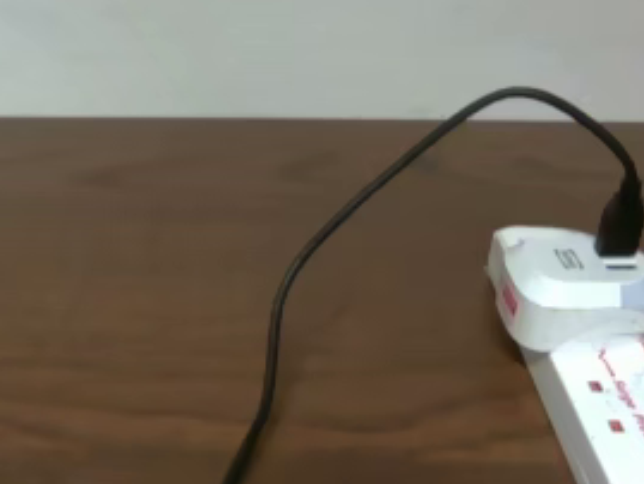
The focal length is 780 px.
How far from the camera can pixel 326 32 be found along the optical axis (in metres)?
0.59

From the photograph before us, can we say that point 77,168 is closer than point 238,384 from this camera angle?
No

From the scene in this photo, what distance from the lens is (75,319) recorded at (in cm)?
39.1

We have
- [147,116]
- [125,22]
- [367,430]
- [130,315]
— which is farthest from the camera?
[147,116]

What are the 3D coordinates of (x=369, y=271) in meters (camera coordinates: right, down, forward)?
(0.026, 0.017, 0.444)

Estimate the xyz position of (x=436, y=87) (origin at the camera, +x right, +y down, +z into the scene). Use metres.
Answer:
(0.088, -0.121, 0.618)

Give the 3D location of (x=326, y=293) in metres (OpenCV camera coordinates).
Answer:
(0.001, 0.028, 0.423)

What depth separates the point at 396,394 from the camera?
360mm

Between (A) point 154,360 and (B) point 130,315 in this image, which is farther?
(B) point 130,315

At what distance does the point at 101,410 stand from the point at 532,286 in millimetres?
196

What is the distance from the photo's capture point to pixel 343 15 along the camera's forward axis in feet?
1.92

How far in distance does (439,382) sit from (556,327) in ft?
0.19

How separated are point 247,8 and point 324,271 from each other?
0.24 m

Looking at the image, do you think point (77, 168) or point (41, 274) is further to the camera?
point (77, 168)

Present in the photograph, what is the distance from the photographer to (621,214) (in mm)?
357

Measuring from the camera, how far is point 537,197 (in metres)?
0.53

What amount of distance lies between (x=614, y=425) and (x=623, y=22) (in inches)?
15.09

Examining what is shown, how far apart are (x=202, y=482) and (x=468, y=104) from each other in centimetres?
40.8

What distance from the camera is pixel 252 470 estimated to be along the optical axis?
1.032ft

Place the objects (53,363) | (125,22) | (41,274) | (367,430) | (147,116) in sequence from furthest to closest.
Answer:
(147,116), (125,22), (41,274), (53,363), (367,430)

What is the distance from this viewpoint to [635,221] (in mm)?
359

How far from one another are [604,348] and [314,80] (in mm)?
336

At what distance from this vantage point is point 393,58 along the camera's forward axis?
603 millimetres
